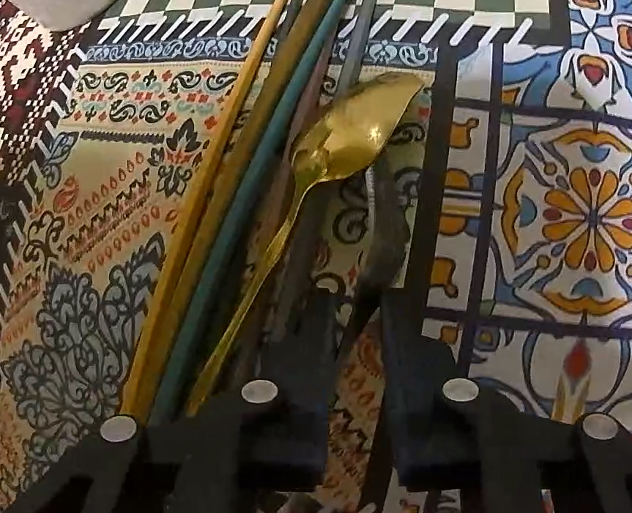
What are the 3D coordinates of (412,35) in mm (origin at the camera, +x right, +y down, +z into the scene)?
(33, -76, 141)

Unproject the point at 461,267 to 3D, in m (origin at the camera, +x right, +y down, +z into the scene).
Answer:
(0.042, 0.004, 0.125)

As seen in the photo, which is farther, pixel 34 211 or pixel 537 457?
pixel 34 211

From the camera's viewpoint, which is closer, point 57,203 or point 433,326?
point 433,326

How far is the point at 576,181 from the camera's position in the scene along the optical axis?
0.119 metres

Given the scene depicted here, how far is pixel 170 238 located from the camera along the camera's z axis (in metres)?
0.152

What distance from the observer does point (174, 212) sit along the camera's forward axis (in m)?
0.153

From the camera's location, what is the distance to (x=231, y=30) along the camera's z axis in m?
0.161

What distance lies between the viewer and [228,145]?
0.497ft

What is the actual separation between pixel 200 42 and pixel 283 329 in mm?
117

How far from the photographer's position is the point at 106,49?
18.0 centimetres

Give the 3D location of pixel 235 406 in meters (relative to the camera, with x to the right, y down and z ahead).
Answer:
(-0.015, 0.028, 0.079)

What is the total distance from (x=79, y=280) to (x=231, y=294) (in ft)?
0.229

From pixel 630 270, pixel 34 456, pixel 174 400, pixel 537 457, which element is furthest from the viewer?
pixel 34 456

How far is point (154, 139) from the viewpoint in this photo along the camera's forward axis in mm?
160

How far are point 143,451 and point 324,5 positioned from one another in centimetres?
15.0

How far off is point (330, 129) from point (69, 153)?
12.1cm

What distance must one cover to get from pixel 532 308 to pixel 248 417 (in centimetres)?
8.5

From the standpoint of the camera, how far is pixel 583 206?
0.117 m

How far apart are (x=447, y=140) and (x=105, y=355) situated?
0.462 feet

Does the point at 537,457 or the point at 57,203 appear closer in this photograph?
the point at 537,457

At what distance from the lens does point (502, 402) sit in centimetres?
7.6

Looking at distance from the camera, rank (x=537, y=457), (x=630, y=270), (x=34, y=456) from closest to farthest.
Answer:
(x=537, y=457) < (x=630, y=270) < (x=34, y=456)
